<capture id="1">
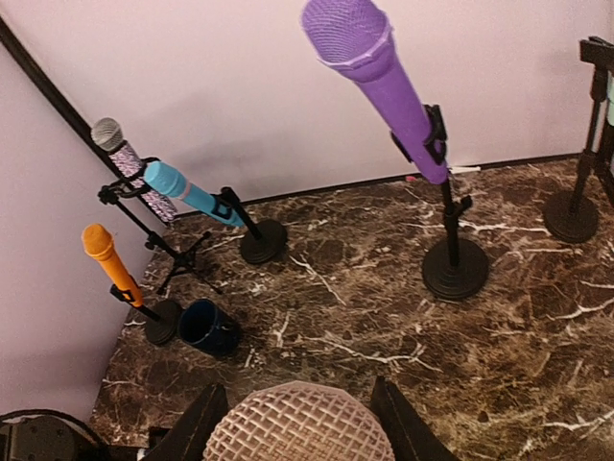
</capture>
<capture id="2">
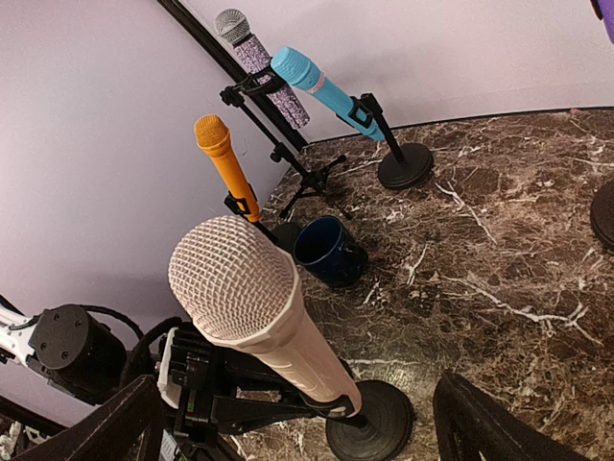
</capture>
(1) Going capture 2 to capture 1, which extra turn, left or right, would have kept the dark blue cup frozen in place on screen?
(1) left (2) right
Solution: 1
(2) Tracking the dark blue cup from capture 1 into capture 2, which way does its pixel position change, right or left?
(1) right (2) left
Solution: 1
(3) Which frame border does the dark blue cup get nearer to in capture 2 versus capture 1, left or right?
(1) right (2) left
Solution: 1
